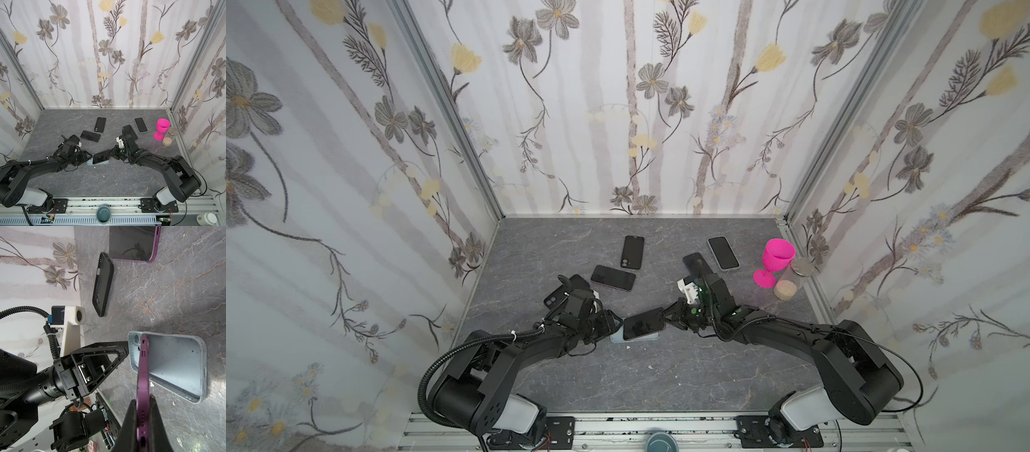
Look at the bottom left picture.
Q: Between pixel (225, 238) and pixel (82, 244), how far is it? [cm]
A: Close to 51.2 cm.
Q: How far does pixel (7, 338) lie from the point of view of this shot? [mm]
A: I'd estimate 616 mm.
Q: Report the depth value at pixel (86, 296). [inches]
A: Somewhere near 21.1 in.
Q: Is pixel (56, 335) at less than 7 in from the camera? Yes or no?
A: no
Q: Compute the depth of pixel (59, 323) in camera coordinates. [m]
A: Depth: 0.249 m.
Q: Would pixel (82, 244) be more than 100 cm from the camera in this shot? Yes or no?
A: no
